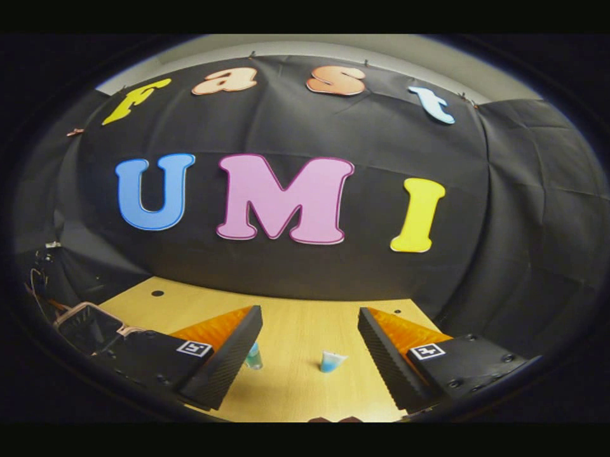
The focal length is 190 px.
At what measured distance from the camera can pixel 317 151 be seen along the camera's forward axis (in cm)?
50.8

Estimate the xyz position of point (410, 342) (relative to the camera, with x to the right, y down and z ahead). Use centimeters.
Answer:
(5.8, 7.0, 7.5)

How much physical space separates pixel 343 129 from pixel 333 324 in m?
0.695

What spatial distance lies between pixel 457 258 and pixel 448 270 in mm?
73

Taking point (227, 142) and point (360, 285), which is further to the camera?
point (360, 285)

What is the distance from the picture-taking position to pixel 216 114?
461 mm

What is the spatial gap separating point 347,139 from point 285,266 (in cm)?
49.4

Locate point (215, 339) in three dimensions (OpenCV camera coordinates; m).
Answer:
(-0.051, 0.069, 0.080)

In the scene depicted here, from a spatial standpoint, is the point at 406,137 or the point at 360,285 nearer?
the point at 406,137

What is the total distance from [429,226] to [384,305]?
15.33 inches

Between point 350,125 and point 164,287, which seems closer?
point 350,125

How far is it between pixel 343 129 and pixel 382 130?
0.130m

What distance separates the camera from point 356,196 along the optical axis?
545mm

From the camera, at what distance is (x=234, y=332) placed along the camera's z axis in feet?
0.305

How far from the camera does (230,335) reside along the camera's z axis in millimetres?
88

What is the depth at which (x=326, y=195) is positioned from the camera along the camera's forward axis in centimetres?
54.0

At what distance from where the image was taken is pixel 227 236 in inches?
22.54

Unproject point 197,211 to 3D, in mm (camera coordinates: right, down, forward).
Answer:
(-345, -71, 547)

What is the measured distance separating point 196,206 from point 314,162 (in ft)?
1.302

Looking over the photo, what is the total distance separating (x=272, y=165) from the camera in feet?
1.691

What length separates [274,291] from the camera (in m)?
0.647
